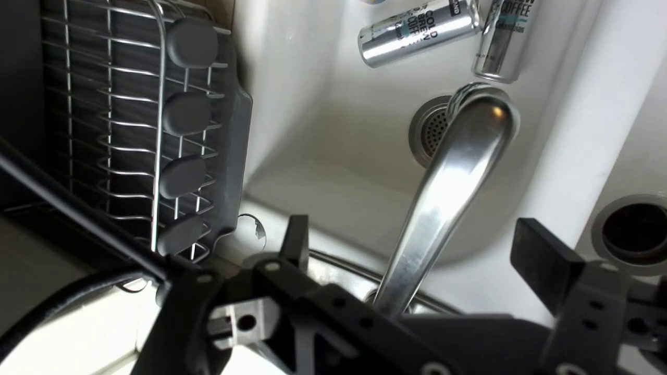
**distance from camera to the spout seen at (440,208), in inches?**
7.8 in.

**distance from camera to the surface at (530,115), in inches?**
19.5 in.

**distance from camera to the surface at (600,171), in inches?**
12.4 in.

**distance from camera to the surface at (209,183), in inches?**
16.0 in.

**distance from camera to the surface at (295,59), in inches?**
19.6 in.

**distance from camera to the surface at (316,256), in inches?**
17.6 in.

